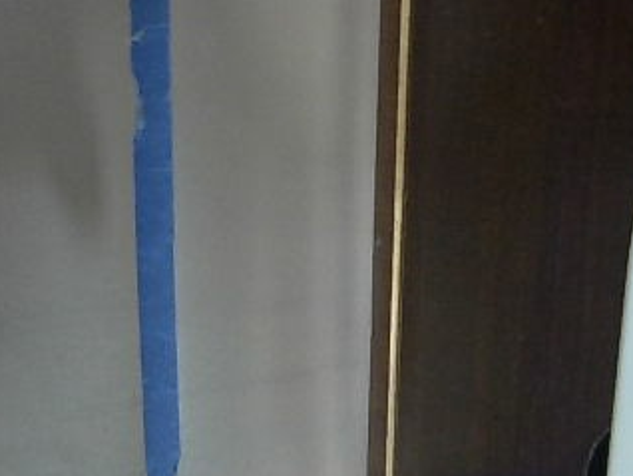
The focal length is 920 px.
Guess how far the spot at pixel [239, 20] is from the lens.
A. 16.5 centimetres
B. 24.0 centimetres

B.

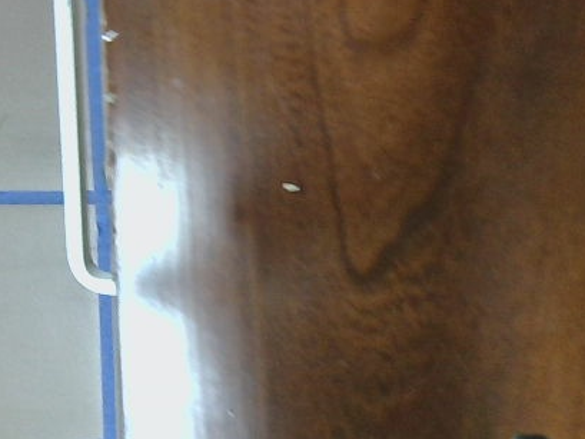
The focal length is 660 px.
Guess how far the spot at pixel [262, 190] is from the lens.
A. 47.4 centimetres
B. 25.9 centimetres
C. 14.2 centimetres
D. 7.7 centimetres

B.

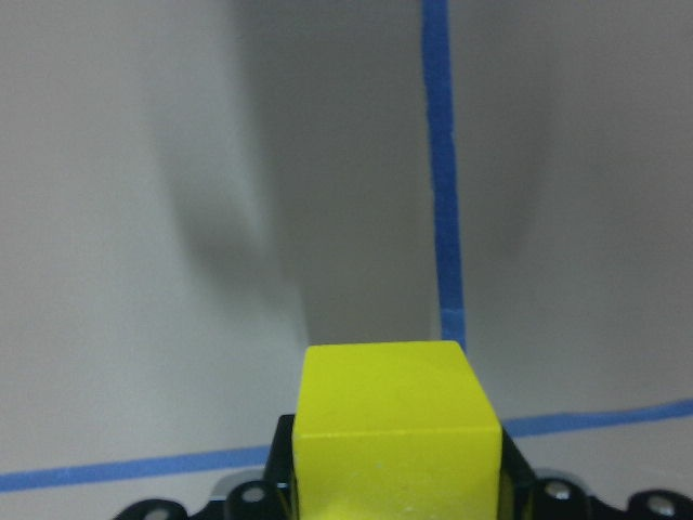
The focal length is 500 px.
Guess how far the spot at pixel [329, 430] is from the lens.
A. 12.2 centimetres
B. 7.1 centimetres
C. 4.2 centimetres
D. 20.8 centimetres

A.

